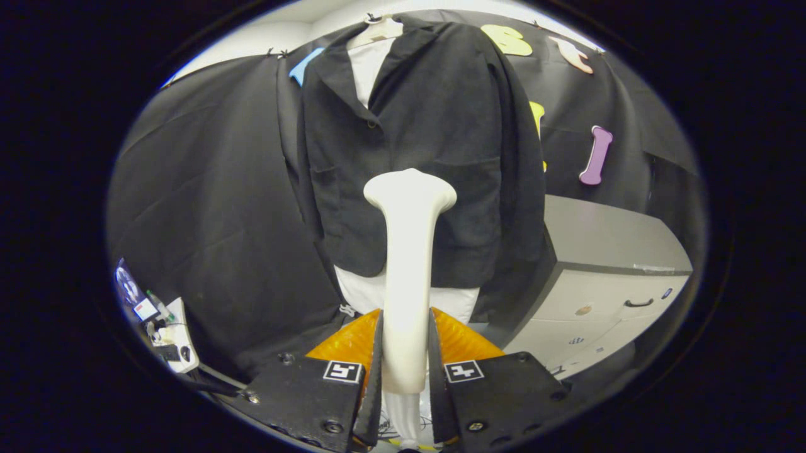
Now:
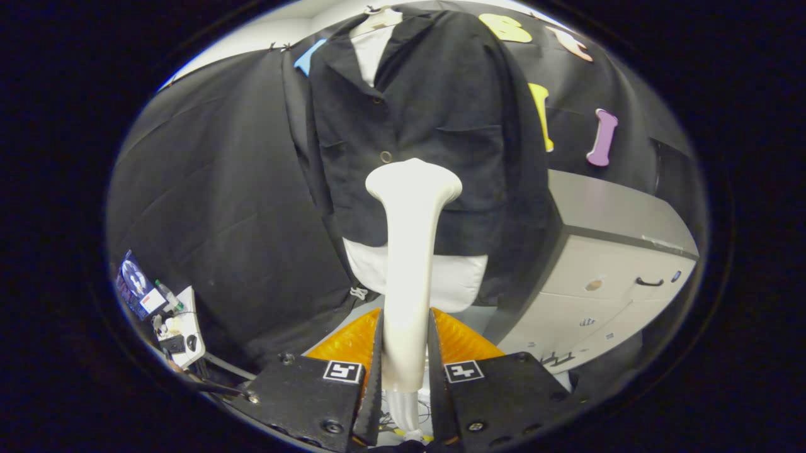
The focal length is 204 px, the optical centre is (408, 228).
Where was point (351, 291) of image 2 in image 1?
[340, 308]
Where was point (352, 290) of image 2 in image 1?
[342, 307]
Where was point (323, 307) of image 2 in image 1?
[313, 323]
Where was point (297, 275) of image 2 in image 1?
[286, 291]
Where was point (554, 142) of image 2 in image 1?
[548, 163]
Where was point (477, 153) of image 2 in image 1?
[474, 188]
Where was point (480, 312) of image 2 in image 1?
[475, 326]
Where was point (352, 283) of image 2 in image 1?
[342, 302]
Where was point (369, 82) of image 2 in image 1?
[364, 102]
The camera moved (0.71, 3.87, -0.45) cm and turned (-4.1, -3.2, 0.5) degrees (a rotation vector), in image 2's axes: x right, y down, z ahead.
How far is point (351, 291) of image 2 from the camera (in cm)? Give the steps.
Same point in image 1: (340, 308)
Lens distortion: too large to triangulate
Depth by eye ≈ 129.7 cm
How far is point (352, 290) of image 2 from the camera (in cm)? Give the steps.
Same point in image 1: (342, 307)
Lens distortion: too large to triangulate
Depth by eye ≈ 128.3 cm
